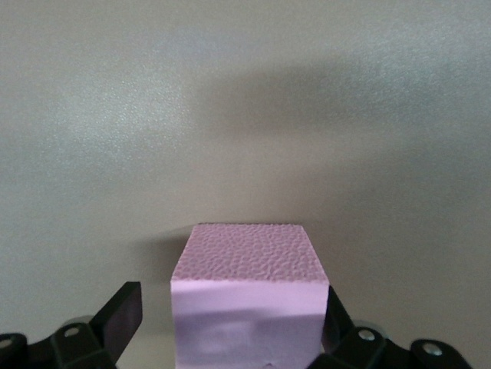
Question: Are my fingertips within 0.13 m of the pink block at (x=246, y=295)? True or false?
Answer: True

